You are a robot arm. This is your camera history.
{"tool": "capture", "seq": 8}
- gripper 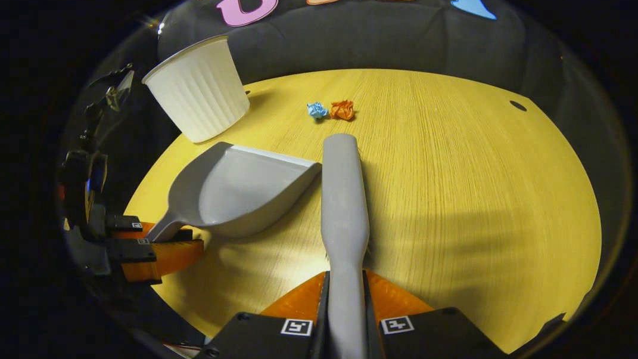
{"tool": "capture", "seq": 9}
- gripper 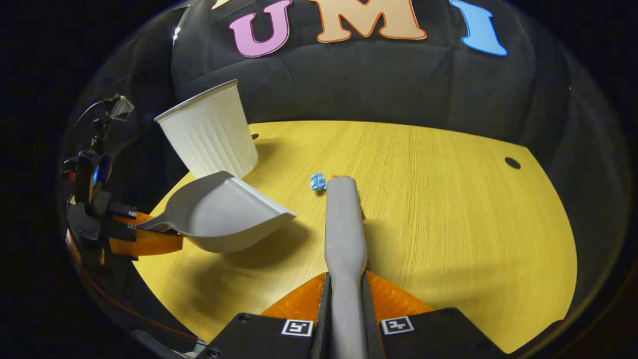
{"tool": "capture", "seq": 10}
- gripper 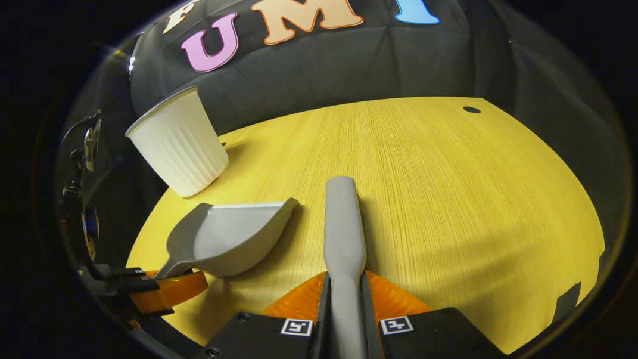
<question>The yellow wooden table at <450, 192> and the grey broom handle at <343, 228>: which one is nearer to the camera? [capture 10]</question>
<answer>Should be the grey broom handle.</answer>
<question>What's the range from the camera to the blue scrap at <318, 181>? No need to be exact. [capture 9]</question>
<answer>Roughly 353mm.</answer>
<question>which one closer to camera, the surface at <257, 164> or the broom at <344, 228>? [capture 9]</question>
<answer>The broom at <344, 228> is in front.</answer>
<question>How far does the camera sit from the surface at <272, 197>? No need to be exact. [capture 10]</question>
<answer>Maybe 286mm.</answer>
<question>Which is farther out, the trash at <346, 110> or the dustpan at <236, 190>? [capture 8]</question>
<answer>The trash is farther.</answer>
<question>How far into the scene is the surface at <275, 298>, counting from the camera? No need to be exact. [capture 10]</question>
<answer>It's about 155mm away.</answer>
